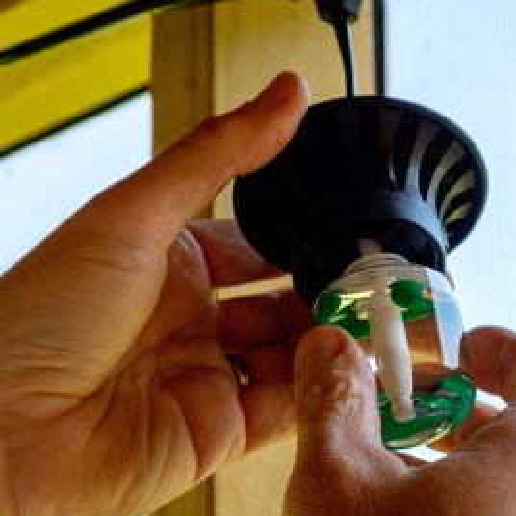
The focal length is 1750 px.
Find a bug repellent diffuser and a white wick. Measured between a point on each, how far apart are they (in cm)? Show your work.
Bug repellent diffuser: at (376, 243), depth ≈ 64.5 cm
White wick: at (391, 353), depth ≈ 62.3 cm
Gap across the image ≈ 4.1 cm
Depth gap = 64.5 - 62.3 = 2.2 cm
Distance = √(gap across the image² + depth gap²) = √(4.1² + 2.2²) = 4.7 cm
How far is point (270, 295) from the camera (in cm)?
77.6
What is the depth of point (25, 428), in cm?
72.2
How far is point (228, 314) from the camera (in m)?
0.778
